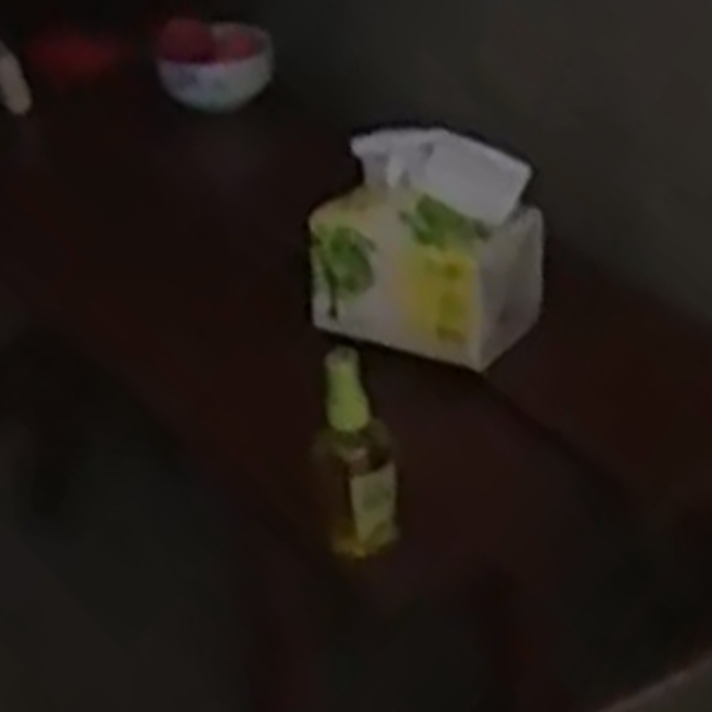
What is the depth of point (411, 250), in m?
1.091
